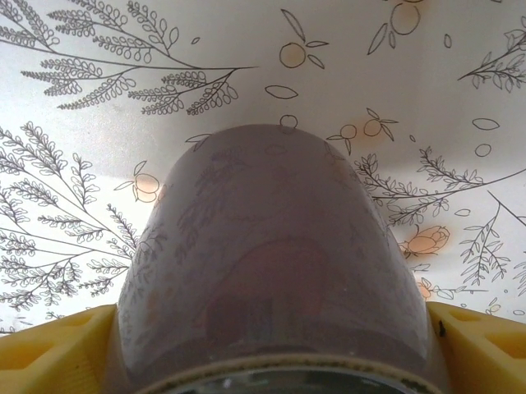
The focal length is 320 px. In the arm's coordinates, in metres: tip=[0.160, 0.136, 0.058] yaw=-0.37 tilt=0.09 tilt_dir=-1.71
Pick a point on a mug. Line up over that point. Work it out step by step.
Mug: pixel (271, 246)
Where the gripper would land: (264, 217)
Offset right in the image ≈ 0.000 m
Offset up in the image ≈ 0.035 m, after correcting for the viewing angle (in raw pixels, the point is below the landing spot)
Image right, in the arm's axes = (cos(yaw), sin(yaw)) = (cos(-0.37), sin(-0.37)) = (0.932, -0.362)
Image up, in the arm's axes = (-sin(yaw), cos(yaw)) = (0.362, 0.932)
Move = offset right × image right + offset up × image up = 0.000 × (0.932, -0.362) + 0.035 × (0.362, 0.932) = (0.013, 0.033) m
Goal = tip + move = (0.160, 0.136) + (0.013, 0.033) = (0.173, 0.169) m
Length of the move = √(0.013² + 0.033²) = 0.035 m
Lined up already (within 0.02 m)? 0.035 ≥ 0.02, so no
